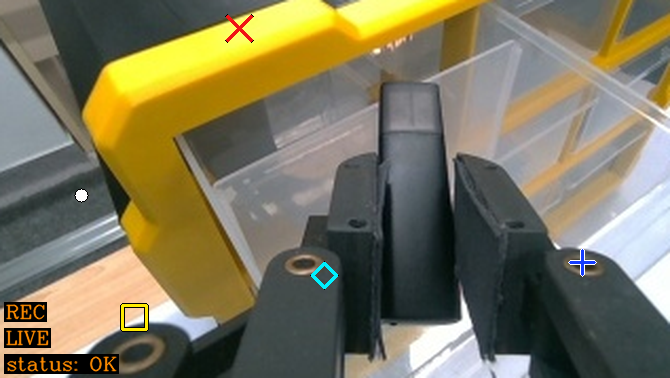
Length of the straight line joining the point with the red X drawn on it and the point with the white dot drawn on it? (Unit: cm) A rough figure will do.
143
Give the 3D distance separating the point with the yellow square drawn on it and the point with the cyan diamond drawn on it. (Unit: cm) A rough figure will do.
43
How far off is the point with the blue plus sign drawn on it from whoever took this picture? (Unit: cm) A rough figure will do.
7
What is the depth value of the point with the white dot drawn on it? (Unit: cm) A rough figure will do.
137
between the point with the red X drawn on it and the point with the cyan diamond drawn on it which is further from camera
point with the red X drawn on it
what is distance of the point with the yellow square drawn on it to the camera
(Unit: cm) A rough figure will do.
44
